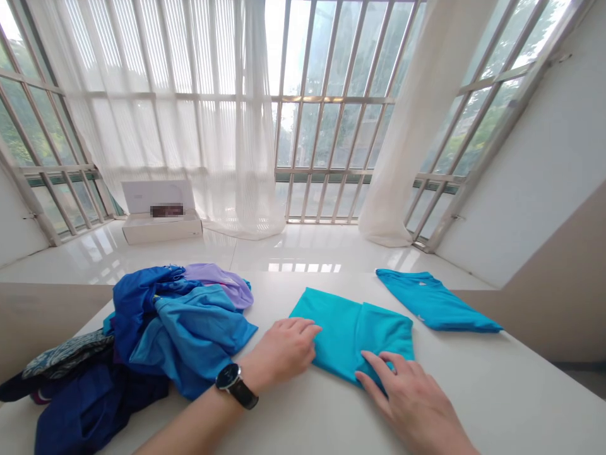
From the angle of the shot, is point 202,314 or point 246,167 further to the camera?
point 246,167

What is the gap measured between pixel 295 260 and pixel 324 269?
251mm

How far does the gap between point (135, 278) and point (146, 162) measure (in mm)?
999

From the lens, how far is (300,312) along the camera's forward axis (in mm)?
458

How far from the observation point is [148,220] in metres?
0.905

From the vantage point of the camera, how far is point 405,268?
1.154m

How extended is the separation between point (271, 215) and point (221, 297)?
0.790 meters

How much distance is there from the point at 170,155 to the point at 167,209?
0.374 m

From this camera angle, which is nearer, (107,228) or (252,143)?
(252,143)

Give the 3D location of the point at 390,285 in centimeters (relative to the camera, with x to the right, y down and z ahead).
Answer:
(24.0, 21.7, 62.6)

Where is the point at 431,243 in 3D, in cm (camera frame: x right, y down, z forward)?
(57.5, 9.9, 106.2)

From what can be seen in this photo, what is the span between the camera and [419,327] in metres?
0.499

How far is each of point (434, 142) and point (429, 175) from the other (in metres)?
0.186

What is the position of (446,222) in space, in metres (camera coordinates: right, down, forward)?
(0.599, -0.027, 0.998)

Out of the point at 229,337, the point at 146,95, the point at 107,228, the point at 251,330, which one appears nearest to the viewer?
the point at 229,337

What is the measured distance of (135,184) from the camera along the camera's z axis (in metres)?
0.824

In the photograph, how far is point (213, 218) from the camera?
1109mm

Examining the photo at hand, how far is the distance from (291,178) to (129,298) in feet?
3.398

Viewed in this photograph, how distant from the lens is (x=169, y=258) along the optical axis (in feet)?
3.988

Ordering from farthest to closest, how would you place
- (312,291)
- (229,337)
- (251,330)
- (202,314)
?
(312,291) > (251,330) > (229,337) > (202,314)

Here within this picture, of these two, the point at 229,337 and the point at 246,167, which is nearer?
the point at 229,337

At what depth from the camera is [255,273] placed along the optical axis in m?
1.473

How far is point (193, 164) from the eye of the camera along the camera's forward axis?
956mm
